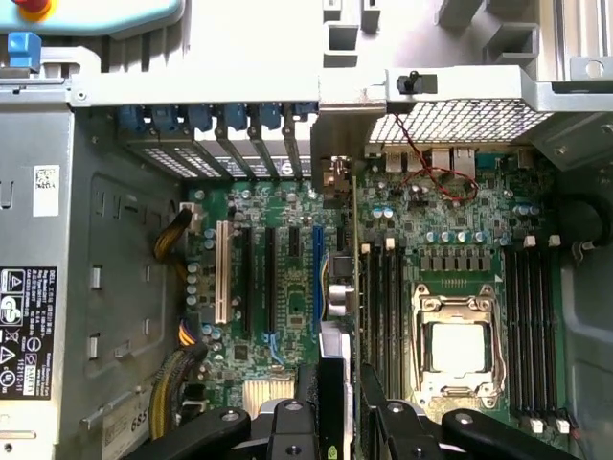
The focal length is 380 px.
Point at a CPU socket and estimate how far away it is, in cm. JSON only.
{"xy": [456, 350], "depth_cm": 31.1}
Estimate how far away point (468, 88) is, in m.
0.181
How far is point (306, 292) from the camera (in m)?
0.327
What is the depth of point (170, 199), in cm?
31.8
